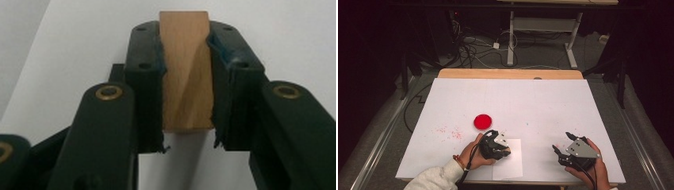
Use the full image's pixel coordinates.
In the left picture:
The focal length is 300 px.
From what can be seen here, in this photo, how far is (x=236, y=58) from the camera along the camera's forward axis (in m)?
0.08

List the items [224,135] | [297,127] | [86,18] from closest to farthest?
[297,127]
[224,135]
[86,18]

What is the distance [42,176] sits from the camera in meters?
0.07

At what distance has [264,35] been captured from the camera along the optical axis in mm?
112

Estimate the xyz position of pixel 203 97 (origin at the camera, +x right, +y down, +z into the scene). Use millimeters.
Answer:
(11, 1, 96)

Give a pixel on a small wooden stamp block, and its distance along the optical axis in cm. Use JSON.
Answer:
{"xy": [185, 75], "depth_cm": 9.6}

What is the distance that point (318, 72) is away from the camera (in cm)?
11.1

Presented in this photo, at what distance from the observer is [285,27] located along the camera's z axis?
11.3 cm

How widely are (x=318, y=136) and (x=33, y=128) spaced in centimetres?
8.8

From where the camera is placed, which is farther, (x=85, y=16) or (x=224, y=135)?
(x=85, y=16)

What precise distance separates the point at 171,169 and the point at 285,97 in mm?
47

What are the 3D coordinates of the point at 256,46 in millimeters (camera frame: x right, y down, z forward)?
(33, -18, 111)

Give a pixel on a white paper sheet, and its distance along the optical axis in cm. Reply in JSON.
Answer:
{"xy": [303, 40], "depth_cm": 11.2}

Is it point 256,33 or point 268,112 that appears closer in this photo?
point 268,112

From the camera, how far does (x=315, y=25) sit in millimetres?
113

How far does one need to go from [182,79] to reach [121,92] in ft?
0.08

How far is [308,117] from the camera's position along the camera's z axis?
0.07 m

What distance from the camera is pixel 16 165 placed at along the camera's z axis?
59mm

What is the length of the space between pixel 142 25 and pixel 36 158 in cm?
5.9
